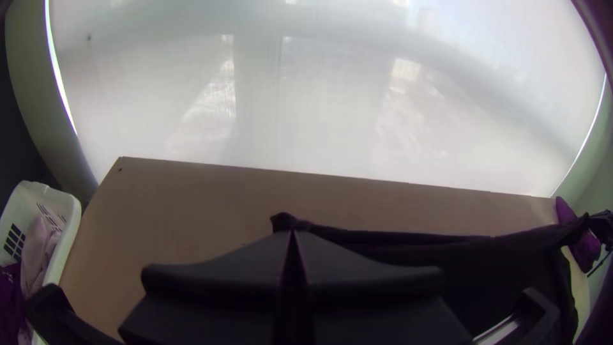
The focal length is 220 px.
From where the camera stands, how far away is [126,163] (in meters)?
0.26

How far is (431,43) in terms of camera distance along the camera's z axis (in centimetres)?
23.7

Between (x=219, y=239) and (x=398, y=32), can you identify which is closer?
(x=219, y=239)

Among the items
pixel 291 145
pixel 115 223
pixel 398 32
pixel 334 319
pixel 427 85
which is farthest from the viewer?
pixel 291 145

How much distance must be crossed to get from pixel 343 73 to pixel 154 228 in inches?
12.59

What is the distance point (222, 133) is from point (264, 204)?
0.20m

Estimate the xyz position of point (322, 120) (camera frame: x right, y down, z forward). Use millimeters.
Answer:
(52, -93, 353)

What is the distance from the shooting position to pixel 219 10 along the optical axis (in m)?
0.23

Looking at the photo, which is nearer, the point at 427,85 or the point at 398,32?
the point at 398,32

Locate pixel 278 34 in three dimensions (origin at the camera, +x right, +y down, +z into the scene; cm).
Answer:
(-1.8, -19.7, 25.9)

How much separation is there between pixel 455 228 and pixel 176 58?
1.561 feet

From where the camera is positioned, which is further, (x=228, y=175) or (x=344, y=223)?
(x=228, y=175)

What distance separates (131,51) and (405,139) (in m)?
0.52

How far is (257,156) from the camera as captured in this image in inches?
16.18

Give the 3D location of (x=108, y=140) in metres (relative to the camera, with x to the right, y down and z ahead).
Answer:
(-0.455, -0.090, 0.403)

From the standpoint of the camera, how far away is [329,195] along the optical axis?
24.8 cm

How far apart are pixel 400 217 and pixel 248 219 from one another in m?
0.17

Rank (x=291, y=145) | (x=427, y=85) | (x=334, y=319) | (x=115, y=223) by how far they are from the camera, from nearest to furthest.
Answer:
(x=334, y=319)
(x=115, y=223)
(x=427, y=85)
(x=291, y=145)

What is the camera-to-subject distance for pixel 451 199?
25.6 cm

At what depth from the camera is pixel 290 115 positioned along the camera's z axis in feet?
1.15

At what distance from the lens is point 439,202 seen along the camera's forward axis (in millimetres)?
251

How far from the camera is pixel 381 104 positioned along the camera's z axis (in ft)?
1.05

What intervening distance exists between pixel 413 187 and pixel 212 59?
13.55 inches
